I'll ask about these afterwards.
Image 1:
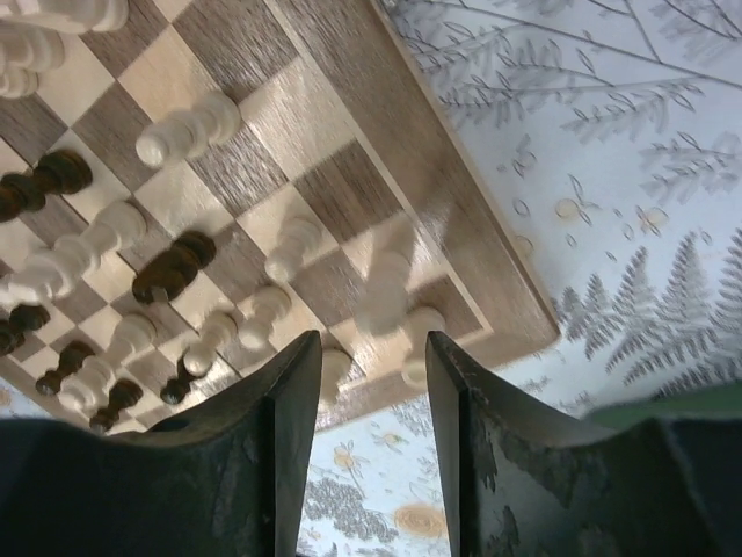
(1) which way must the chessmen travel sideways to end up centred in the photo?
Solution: Right.
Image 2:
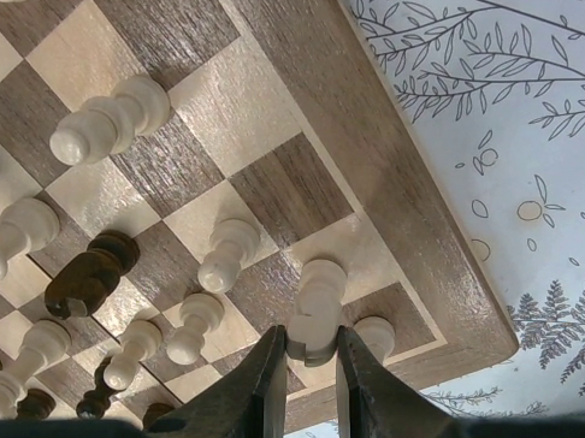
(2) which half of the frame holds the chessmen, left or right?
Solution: Left.
